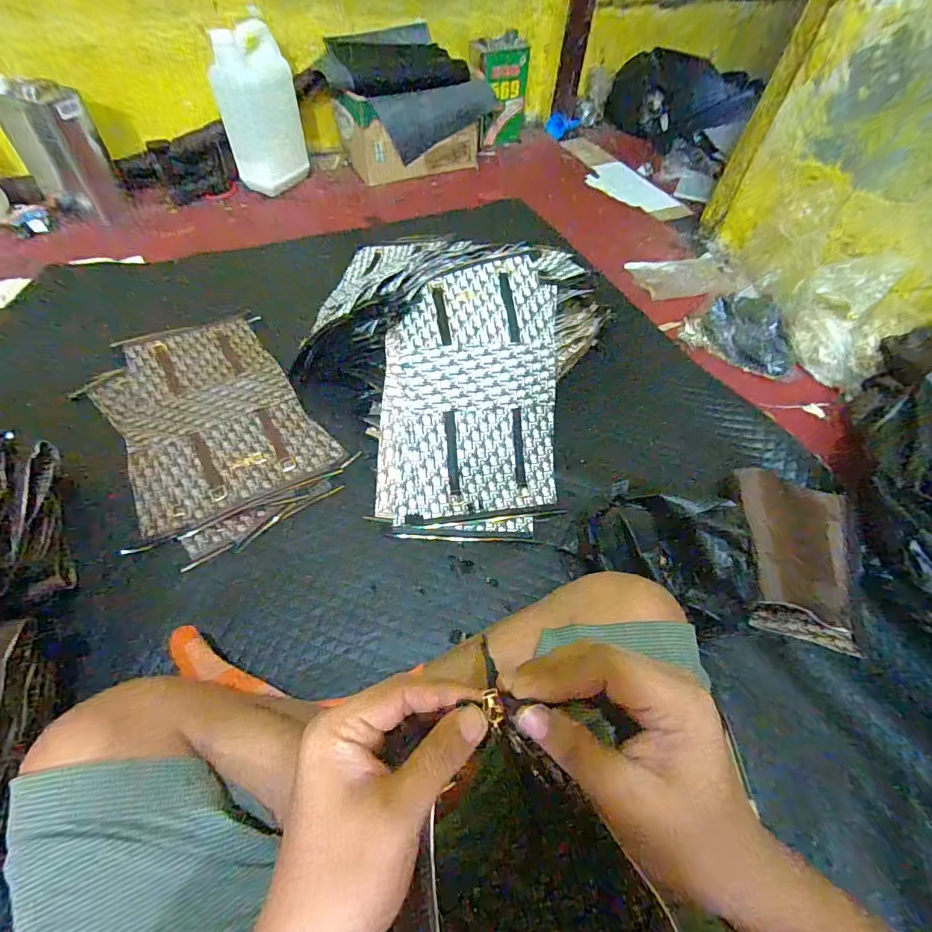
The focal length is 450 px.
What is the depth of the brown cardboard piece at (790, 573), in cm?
68.4
